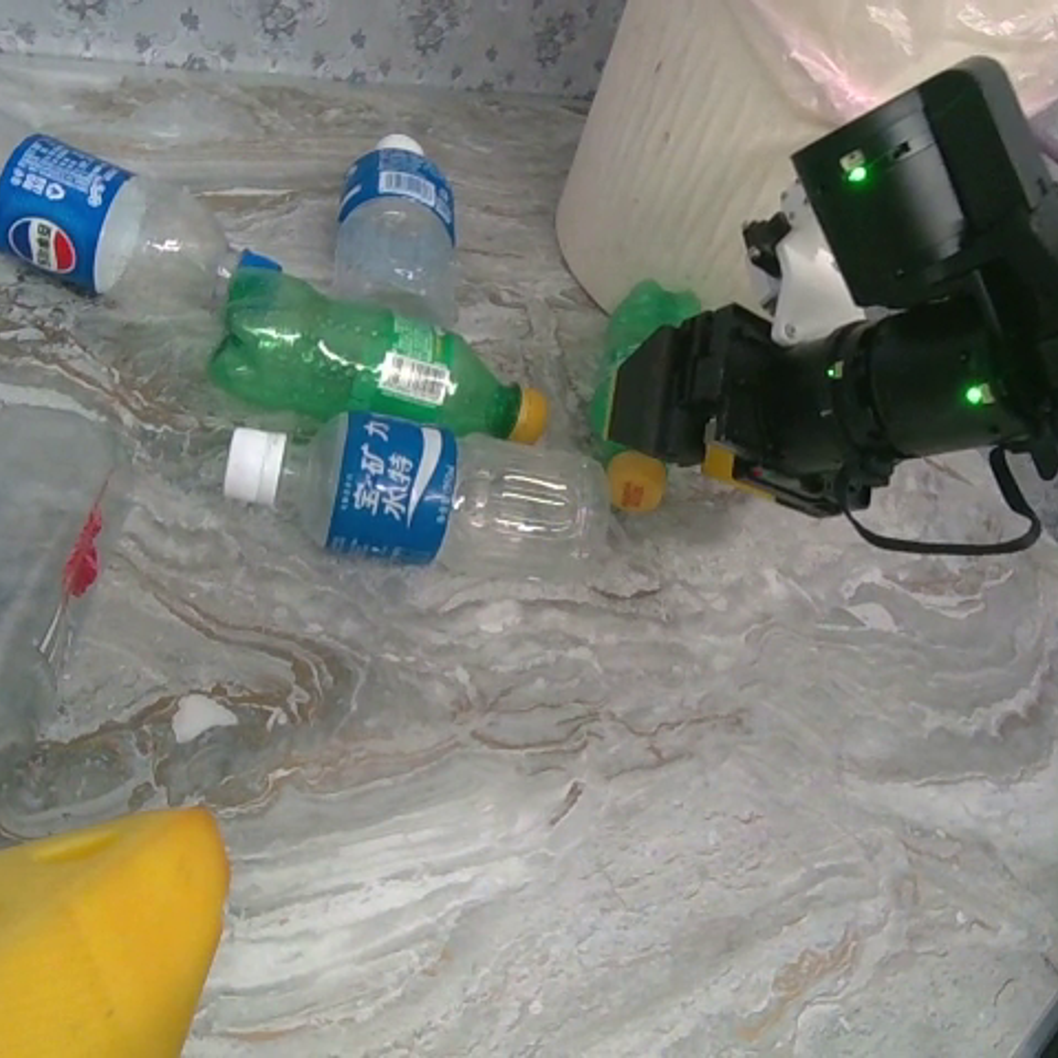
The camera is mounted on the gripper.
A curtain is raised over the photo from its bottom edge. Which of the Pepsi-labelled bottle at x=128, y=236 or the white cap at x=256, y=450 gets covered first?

The white cap

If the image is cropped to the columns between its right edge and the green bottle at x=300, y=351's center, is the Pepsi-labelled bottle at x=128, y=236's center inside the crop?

No

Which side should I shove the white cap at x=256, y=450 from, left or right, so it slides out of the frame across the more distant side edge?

Left

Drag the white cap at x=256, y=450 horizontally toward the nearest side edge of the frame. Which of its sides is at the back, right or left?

Right

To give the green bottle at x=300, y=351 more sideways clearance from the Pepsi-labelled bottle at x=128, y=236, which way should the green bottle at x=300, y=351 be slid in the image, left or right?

Right

